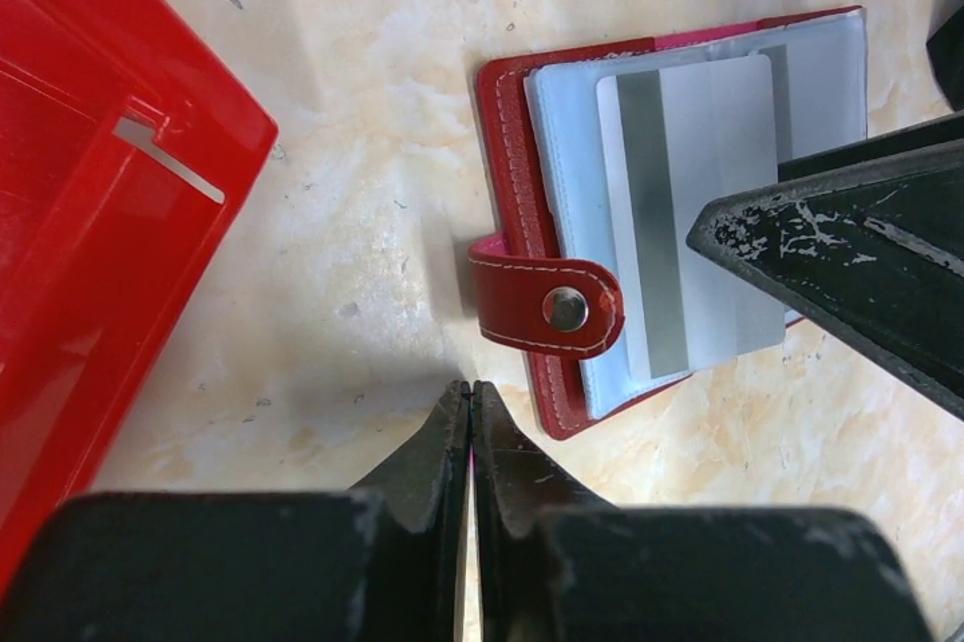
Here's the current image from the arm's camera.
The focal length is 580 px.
Is the bright red plastic bin at (56,237) located left or right of the gripper in the camera view?
Left.
Given a maximum fingertip travel of 0.73 inches, is the dark red card holder at (517,264) out of reach of the gripper? Reply YES or NO.
YES.
